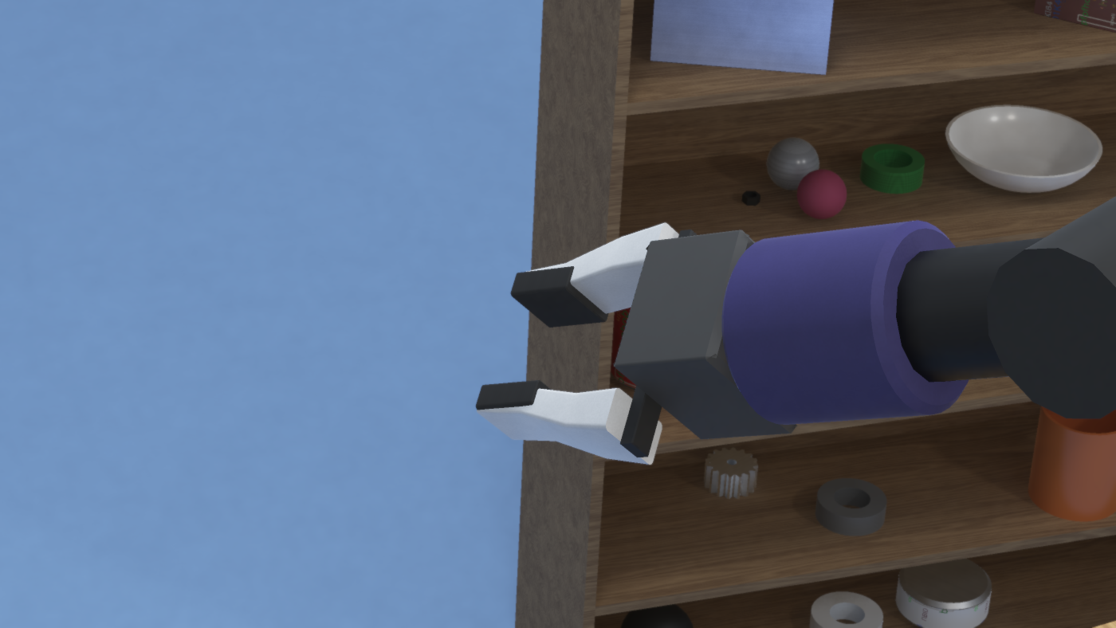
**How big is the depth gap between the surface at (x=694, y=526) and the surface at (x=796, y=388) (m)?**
1.463

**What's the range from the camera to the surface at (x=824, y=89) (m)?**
2.112

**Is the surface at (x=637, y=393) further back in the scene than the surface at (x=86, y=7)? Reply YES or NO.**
NO

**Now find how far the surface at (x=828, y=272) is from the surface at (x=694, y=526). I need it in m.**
1.488

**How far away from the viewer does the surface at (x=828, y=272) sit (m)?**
0.935

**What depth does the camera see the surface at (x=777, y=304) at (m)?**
0.944

